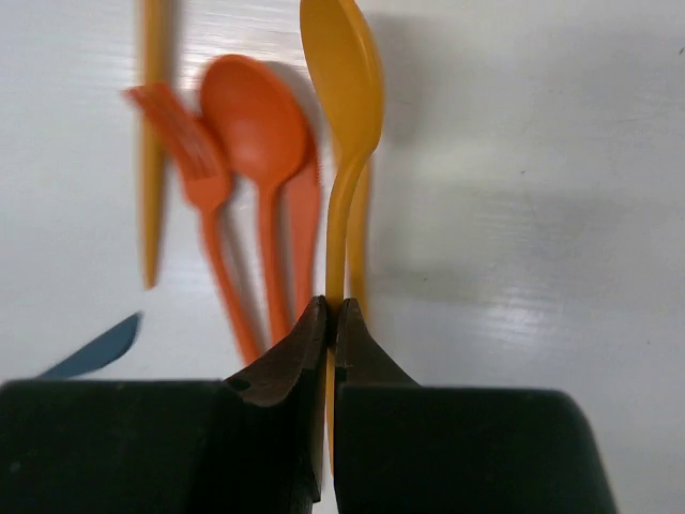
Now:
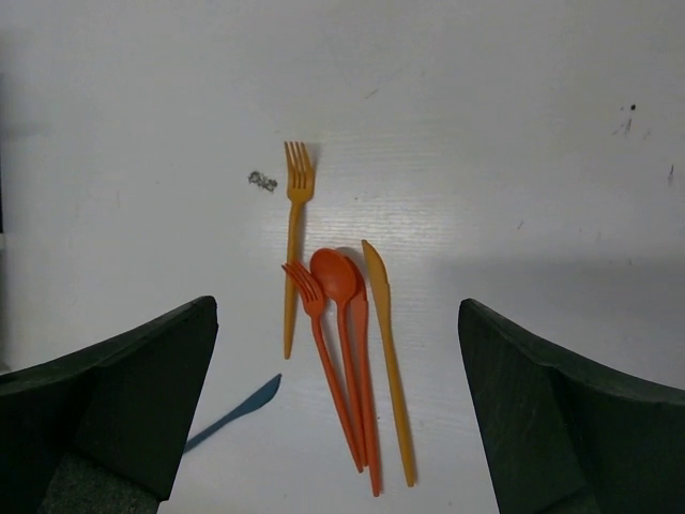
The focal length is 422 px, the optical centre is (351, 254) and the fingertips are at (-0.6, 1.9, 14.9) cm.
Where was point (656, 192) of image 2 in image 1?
out of view
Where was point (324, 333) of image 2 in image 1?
[228, 246]
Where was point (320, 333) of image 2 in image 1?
[218, 246]
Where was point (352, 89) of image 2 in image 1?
out of view
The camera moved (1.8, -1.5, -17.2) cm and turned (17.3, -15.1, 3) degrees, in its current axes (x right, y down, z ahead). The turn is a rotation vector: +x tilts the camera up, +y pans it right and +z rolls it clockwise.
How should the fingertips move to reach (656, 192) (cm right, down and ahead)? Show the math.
In image 1: out of view, so can't triangulate
Estimated depth ~ 24.6 cm
Right of the camera ~ 18.1 cm
Down from the camera ~ -3.7 cm
Offset = (right, down, depth) - fingertips = (18.1, -3.7, 24.6) - (-0.6, 1.9, 14.9) = (18.7, -5.6, 9.7) cm
Between the fingers? no
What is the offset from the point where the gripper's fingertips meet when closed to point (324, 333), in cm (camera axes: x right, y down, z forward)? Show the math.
In image 1: (228, 246)
Lens distortion: small
With the camera's turn undone = (228, 246) rotated by (-17.3, 15.1, -3) degrees = (344, 379)
Parallax in y = 379 - 333 = 46 px
Pixels from centre = 379 - 254 = 125 px
Depth = (focal length * move down - pixels from centre * move ahead) / parallax = (422 * (-1.5) - 125 * (-17.2)) / 46 = (-633 - (-2150)) / 46 = 1517 / 46 = 33.0 cm
Right of the camera = (x - centre x) * depth / focal length = (324 - 351) * 33.0 / 422 = -2.1 cm
Down from the camera = (y - centre y) * depth / focal length = (333 - 254) * 33.0 / 422 = 6.2 cm
Offset = (right, down, depth) - fingertips = (-2.1, 6.2, 33.0) - (-0.6, 1.9, 14.9) = (-1.5, 4.3, 18.1) cm
Between the fingers? no
